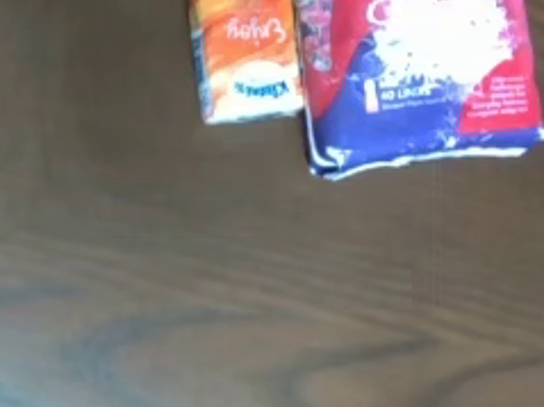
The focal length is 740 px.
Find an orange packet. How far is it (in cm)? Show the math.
Location: (242, 7)
Edge pixels: (193, 52), (295, 41)
Apparent size = √((295 − 193)² + (52 − 41)²) = 103 px
Actual size ≈ 5.4 cm
Distance = focal length × actual size ÷ apparent size = 740 × 5.4 ÷ 103 = 38.8 cm
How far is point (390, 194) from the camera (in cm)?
44.8
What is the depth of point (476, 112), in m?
0.398
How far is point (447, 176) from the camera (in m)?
0.457
